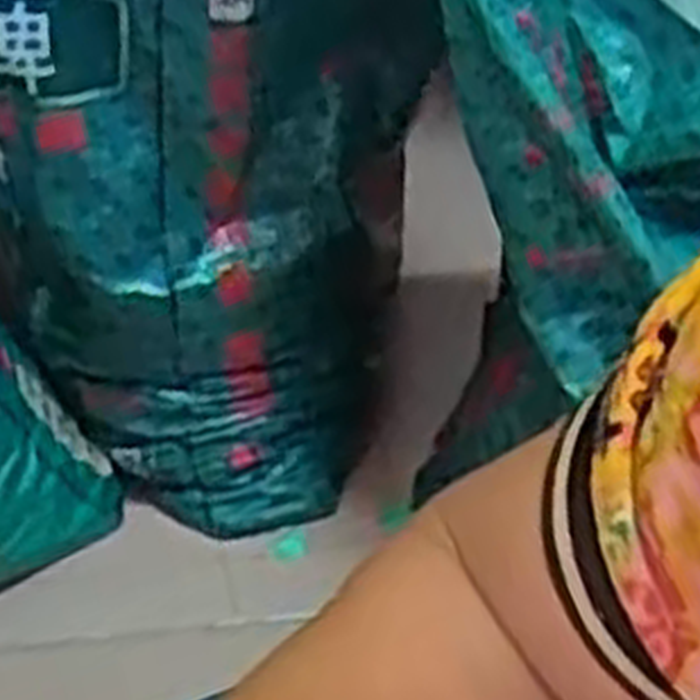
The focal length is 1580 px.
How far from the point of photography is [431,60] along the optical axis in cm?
109.5

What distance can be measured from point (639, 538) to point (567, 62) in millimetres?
685

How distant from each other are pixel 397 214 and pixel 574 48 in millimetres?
289

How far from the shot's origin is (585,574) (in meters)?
0.330

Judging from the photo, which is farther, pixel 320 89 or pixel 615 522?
pixel 320 89

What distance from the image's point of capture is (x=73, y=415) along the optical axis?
116.1 cm

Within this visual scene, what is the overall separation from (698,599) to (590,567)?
0.108 ft

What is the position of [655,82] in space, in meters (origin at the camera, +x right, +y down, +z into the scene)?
(0.181, -0.159, 0.946)

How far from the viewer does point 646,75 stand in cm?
94.7

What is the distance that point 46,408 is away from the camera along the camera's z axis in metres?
1.127

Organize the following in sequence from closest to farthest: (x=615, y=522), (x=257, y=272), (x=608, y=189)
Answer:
(x=615, y=522), (x=608, y=189), (x=257, y=272)

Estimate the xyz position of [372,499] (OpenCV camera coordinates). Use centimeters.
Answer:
(1.6, 11.1, 119.0)

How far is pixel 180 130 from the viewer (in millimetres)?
1025

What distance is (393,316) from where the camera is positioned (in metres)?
1.252

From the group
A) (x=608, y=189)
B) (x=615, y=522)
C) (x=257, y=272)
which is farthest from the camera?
(x=257, y=272)

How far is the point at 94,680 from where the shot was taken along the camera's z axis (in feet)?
3.047

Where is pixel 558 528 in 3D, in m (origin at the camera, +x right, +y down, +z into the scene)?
(0.043, 0.037, 0.334)

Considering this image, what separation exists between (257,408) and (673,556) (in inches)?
34.23

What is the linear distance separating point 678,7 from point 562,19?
68mm

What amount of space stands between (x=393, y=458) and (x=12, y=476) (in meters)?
0.290

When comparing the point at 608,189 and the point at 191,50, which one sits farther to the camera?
the point at 191,50

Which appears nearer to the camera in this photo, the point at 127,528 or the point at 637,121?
the point at 637,121

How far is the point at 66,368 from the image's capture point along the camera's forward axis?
1.147 meters
